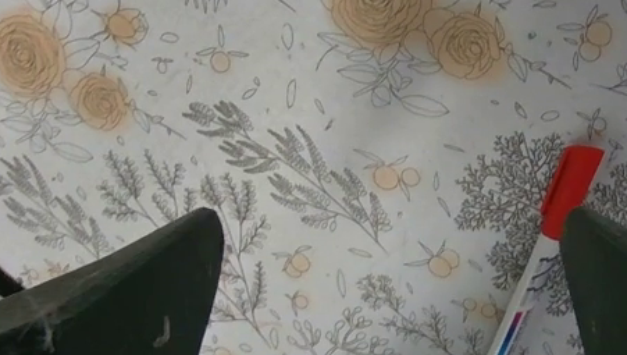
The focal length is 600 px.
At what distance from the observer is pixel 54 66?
297mm

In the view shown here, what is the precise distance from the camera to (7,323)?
3.23 inches

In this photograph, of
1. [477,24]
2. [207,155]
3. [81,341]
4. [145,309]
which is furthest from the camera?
[207,155]

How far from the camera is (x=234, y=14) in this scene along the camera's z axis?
0.26 m

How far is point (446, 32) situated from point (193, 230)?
0.15 metres

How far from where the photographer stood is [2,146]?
319mm

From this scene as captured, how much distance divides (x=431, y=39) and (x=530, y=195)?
0.08 meters

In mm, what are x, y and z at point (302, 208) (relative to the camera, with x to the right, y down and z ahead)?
(-4, 14, 282)

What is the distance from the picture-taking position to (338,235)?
0.28 m

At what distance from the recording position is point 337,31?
9.96 inches

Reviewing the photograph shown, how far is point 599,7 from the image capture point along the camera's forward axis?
0.22 metres

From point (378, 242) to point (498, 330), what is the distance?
6.8cm

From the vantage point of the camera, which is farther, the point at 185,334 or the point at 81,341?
the point at 185,334

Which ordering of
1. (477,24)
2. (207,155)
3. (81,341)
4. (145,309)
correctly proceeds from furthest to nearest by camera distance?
(207,155) > (477,24) > (145,309) > (81,341)

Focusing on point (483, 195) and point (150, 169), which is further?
point (150, 169)

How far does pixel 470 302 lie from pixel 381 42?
12.4 centimetres

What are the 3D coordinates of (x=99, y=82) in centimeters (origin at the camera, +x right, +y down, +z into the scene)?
(-9.8, -4.4, 29.3)

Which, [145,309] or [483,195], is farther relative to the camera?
[483,195]

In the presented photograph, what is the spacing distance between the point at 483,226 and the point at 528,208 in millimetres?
22

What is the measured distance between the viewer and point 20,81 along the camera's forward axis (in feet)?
1.00

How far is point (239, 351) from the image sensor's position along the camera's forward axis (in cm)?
31.5

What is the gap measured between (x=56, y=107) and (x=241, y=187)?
0.321 ft

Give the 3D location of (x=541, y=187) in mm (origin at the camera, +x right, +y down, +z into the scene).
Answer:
(97, 4, 247)
